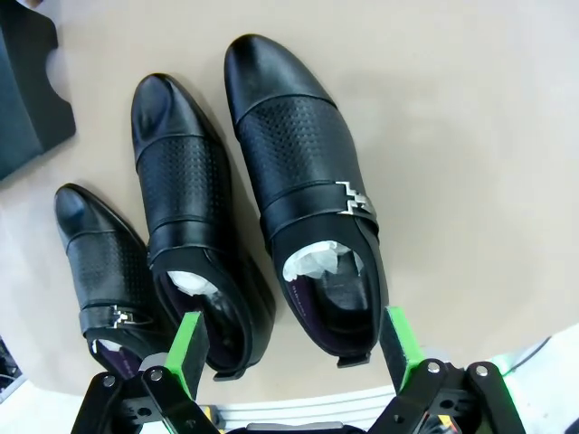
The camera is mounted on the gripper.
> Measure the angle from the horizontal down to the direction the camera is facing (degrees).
72
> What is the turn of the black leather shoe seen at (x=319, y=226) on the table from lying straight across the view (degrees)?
67
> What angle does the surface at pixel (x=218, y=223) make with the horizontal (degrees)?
75
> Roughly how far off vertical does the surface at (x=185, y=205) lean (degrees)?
51
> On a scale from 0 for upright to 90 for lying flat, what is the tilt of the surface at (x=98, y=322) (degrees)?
55
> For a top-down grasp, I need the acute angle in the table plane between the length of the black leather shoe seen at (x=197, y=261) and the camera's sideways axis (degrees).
74
